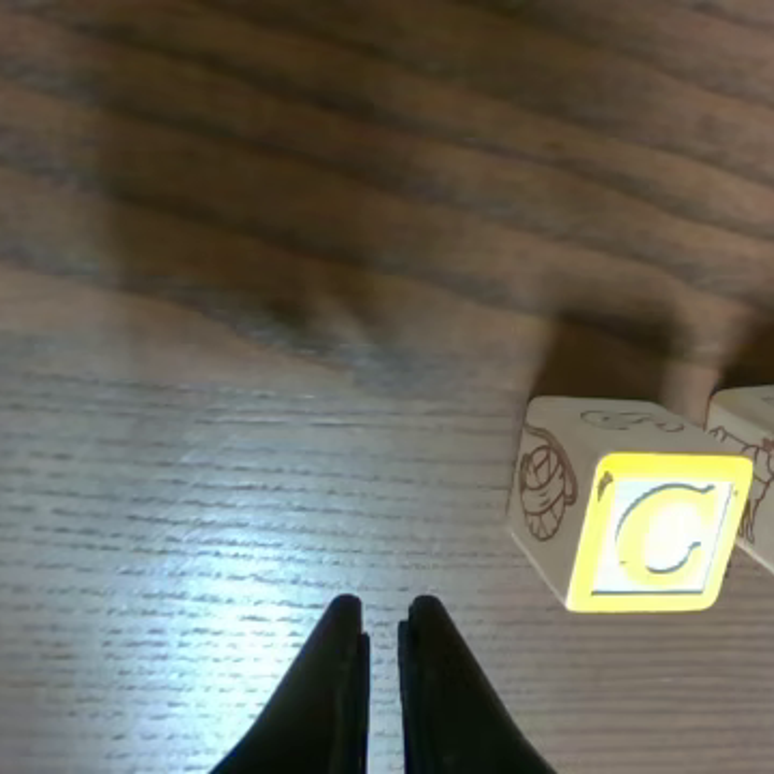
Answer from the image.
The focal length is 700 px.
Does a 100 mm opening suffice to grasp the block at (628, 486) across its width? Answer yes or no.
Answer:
Yes
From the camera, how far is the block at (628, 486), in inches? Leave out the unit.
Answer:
4.5
